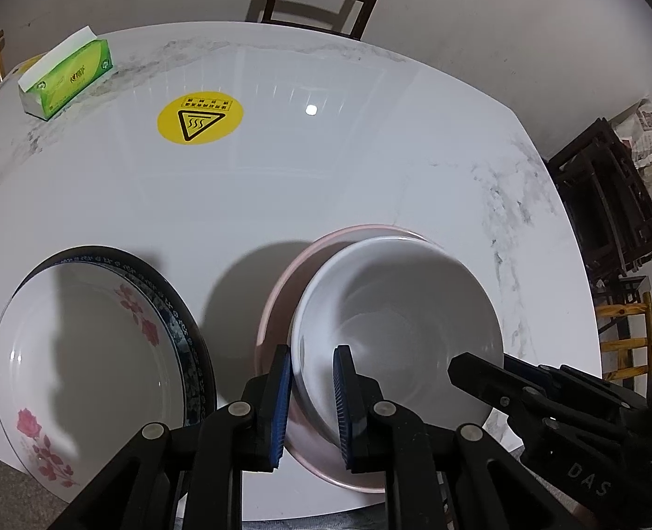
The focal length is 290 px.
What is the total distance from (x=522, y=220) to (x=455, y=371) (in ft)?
1.20

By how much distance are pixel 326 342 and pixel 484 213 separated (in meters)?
0.30

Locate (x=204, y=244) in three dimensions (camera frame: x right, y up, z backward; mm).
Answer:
(-98, 18, -217)

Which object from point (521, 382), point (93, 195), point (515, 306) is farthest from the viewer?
point (515, 306)

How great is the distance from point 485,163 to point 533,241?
14.5 centimetres

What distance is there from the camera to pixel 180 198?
0.737 ft

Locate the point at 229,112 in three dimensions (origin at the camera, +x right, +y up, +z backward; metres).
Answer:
(-0.106, 0.175, -0.279)

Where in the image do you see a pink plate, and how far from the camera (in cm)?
[278, 299], 13.6 cm

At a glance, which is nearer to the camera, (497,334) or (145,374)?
(497,334)

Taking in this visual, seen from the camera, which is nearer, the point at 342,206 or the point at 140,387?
the point at 140,387

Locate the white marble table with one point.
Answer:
[363,150]

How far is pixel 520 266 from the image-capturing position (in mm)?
327

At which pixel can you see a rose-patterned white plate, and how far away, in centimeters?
[84, 360], 14.6 centimeters

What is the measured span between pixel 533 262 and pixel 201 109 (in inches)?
19.01

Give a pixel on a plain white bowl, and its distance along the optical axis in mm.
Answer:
(399, 318), 172 mm

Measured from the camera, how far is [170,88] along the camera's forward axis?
0.27 m

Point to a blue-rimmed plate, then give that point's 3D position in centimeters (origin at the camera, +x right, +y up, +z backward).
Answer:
(178, 318), at (-9.4, -3.3, -16.4)

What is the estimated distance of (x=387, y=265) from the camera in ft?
0.51

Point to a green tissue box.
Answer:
(68, 80)

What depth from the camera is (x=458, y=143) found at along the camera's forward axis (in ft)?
1.27

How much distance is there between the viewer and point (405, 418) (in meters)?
0.07

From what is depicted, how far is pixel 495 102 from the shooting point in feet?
1.81

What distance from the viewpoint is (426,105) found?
40.5cm
